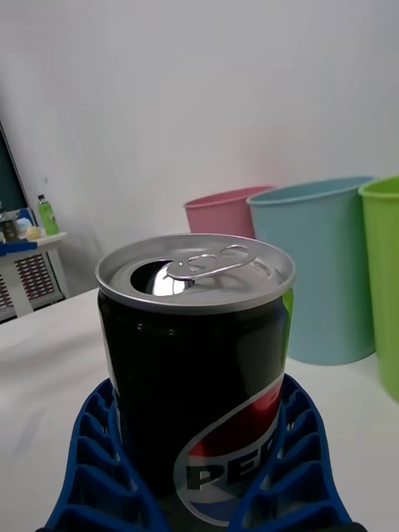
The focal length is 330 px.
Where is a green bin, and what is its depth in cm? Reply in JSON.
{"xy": [384, 283], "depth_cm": 31.1}
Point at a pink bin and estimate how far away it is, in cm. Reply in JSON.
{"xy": [219, 211], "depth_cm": 50.3}
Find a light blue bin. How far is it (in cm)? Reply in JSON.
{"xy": [320, 267], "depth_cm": 38.2}
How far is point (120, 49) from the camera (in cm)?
87.0
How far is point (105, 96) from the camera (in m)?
1.03
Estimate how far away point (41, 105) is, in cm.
165.2
